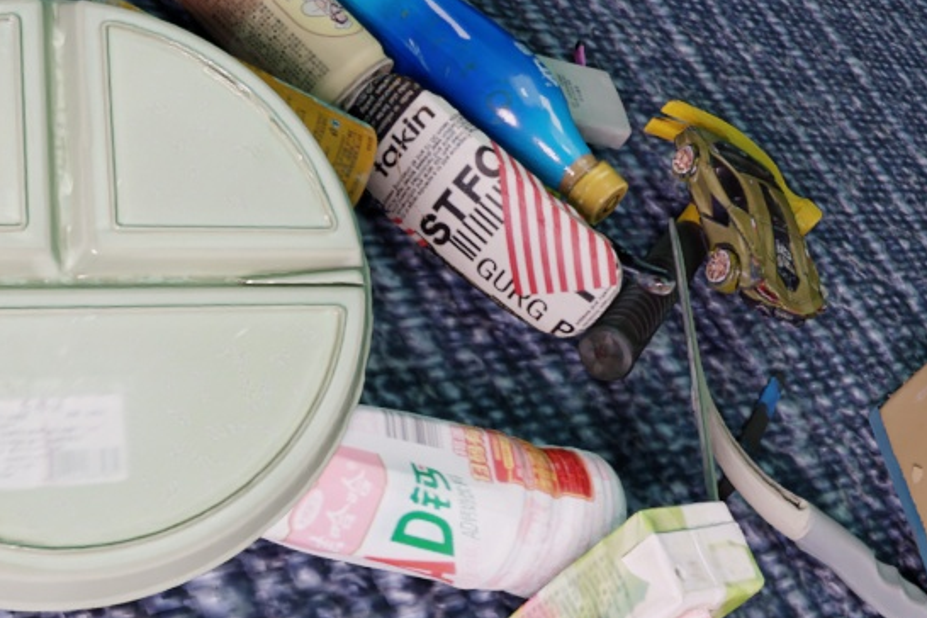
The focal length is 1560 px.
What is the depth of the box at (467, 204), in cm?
79.1
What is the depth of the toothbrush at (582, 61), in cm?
96.3
